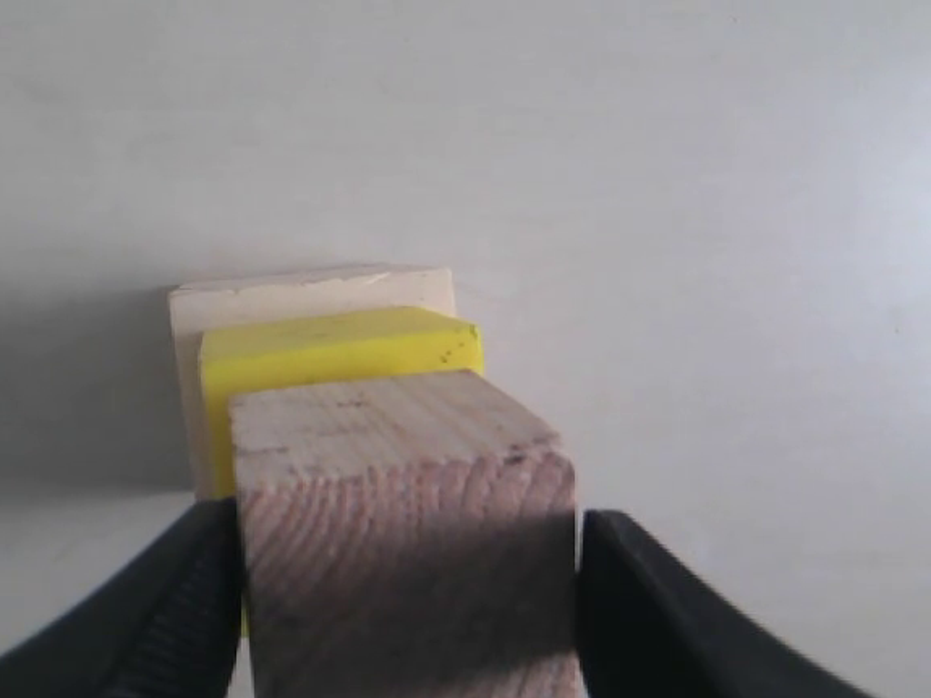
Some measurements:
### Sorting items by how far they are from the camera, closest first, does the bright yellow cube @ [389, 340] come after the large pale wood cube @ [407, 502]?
yes

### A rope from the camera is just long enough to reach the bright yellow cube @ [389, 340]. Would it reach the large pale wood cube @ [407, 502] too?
yes

